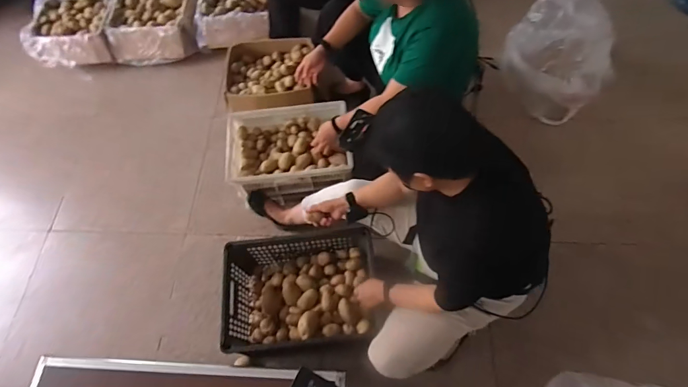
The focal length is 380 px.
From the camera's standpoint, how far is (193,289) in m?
1.455

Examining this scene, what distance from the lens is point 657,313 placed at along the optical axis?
4.933 feet

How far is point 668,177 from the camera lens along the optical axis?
5.409 ft

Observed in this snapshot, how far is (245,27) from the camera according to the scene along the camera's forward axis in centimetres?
176.4

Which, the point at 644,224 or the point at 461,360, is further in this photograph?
the point at 644,224

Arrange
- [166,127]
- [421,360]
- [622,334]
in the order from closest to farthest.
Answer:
[421,360] → [622,334] → [166,127]

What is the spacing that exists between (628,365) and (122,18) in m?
2.633

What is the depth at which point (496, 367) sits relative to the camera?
128.0 centimetres

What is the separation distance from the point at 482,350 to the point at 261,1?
6.143 ft

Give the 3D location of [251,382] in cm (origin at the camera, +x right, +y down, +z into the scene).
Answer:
(-29.8, 61.0, 123.5)

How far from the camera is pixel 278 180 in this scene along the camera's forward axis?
4.651 feet

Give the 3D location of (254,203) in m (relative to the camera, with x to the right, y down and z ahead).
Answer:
(-0.333, 0.036, 1.419)

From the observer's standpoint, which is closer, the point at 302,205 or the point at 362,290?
the point at 362,290

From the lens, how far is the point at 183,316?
1429 mm

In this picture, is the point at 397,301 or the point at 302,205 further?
the point at 302,205

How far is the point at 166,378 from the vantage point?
1.214 metres

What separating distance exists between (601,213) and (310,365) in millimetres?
1468

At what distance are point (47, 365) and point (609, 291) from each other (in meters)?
2.039

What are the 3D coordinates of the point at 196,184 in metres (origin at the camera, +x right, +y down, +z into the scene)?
(-0.645, -0.039, 1.666)

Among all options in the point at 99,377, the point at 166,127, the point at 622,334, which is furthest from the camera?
the point at 166,127

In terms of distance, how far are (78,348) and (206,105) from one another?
45.00 inches

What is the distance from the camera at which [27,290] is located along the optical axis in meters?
1.513

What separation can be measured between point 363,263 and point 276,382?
47.7 cm
